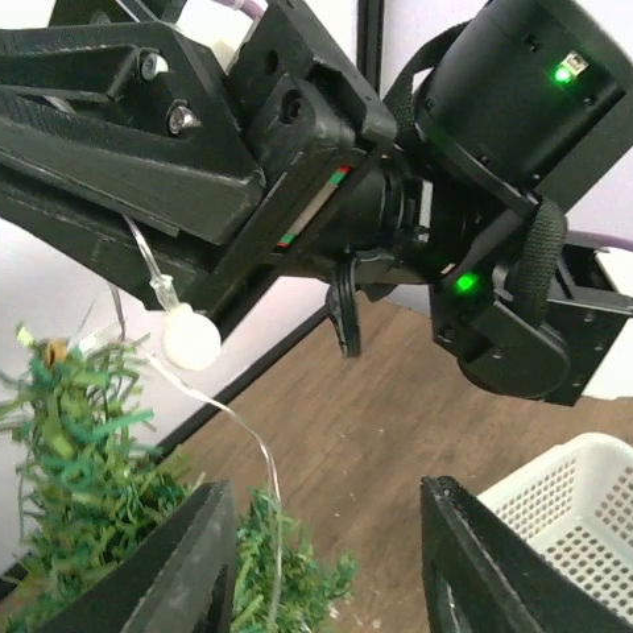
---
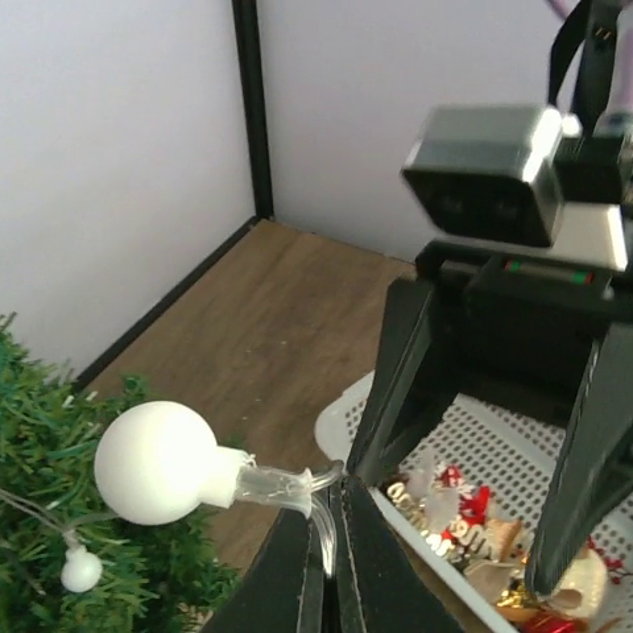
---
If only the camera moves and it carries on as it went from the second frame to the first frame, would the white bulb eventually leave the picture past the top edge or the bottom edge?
the top edge
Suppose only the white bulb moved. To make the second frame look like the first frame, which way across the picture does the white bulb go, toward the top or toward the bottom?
toward the top
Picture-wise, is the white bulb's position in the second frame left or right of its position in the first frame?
left
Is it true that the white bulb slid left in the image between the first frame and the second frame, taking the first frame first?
yes
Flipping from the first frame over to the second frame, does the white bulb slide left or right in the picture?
left
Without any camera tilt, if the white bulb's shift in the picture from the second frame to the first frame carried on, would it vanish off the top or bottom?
top
